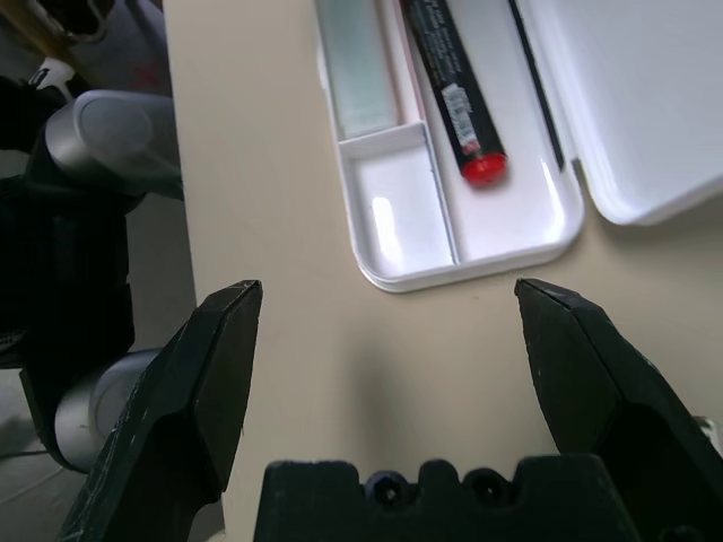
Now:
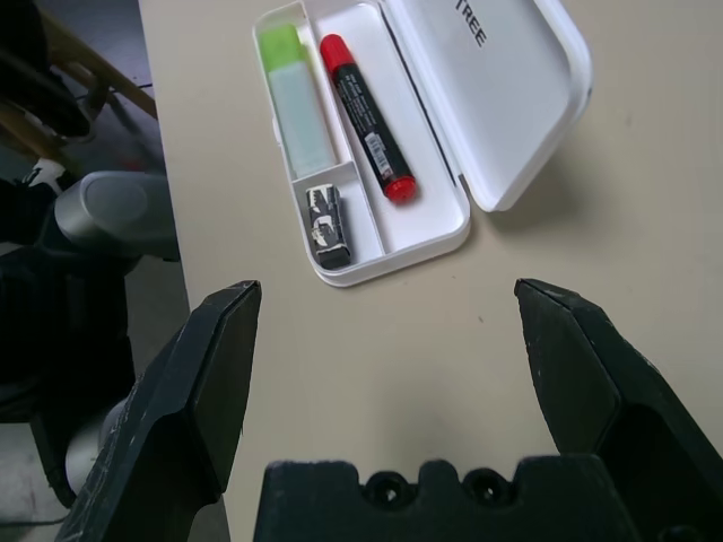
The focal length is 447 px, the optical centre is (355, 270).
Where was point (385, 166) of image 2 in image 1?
[469, 136]
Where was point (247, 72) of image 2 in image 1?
out of view
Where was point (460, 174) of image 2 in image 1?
[574, 158]
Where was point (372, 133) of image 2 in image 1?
[454, 86]
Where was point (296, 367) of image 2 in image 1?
[327, 390]
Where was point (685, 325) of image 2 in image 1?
out of view
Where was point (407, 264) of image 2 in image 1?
[483, 273]
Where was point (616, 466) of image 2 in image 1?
on the gripper
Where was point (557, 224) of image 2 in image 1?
[698, 242]
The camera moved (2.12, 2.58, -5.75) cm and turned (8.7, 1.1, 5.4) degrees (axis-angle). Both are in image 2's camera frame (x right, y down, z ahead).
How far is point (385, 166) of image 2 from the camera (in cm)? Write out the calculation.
In image 1: (469, 136)
Lens distortion: small
Corrected for the turn = (469, 136) rotated by (-8.7, -1.1, -5.4) degrees = (447, 198)
Parallax in x = 447 - 385 = 62 px
Pixels from centre = 447 - 355 = 92 px
Depth = (focal length * move right - pixels from centre * move ahead) / parallax = (447 * 2.12 - 92 * (-5.75)) / 62 = (947.64 - (-529)) / 62 = 1476.64 / 62 = 23.8 cm
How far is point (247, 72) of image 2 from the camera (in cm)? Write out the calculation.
In image 1: out of view, so can't triangulate
Depth by eye ≈ 30.3 cm
